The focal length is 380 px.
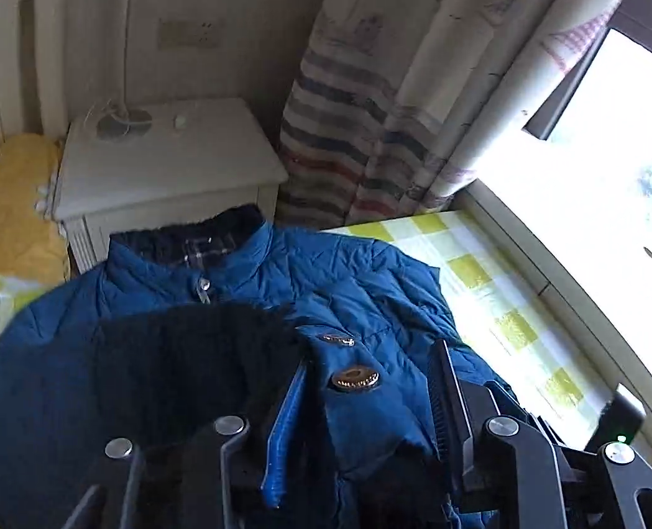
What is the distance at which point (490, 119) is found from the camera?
0.494 metres

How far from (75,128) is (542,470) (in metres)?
1.074

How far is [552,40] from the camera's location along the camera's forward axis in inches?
15.03

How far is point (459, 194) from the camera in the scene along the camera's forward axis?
0.659 m

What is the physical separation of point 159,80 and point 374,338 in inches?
35.64

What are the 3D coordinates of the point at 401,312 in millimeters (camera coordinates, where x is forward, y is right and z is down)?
(412, 81, 53)

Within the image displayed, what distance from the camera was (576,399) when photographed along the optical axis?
41.5 centimetres

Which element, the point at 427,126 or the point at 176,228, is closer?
the point at 176,228

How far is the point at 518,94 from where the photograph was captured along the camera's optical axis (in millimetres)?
454

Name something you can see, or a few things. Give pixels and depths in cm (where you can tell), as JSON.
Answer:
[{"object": "white nightstand", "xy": [169, 166], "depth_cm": 76.5}, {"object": "blue quilted jacket", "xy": [237, 297]}]

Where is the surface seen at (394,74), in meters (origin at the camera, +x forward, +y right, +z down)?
(0.723, 0.132, -0.396)

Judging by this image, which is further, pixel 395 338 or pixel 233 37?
pixel 233 37

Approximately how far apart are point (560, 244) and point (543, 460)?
1.952 ft

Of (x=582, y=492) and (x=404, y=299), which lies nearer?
(x=582, y=492)

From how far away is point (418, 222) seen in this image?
0.587 m

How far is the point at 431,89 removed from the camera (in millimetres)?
632

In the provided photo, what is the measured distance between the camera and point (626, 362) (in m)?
0.425

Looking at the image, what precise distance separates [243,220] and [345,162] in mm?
520
